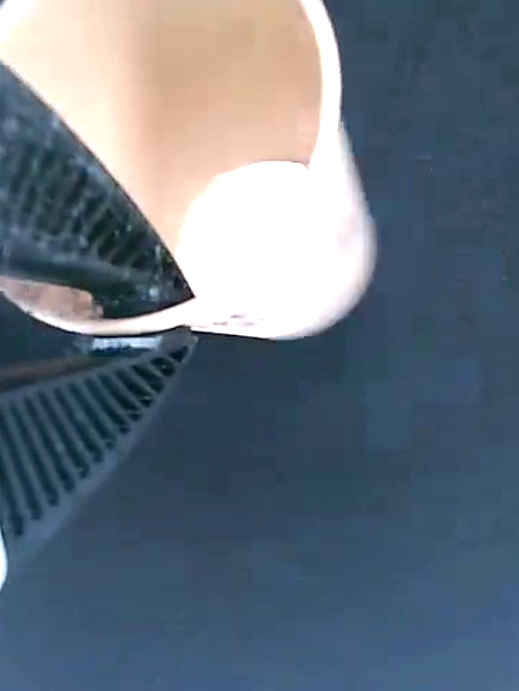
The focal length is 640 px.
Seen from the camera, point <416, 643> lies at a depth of 33.1 centimeters.
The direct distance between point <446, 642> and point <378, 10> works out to 29.6 centimeters.
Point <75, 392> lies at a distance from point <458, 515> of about 24.4 centimeters.
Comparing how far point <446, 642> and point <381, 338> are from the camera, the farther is point <446, 642>.
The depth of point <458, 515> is 29.9 centimeters.
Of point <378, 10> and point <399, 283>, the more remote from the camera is point <399, 283>.
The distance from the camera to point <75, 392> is 10.1 centimeters.
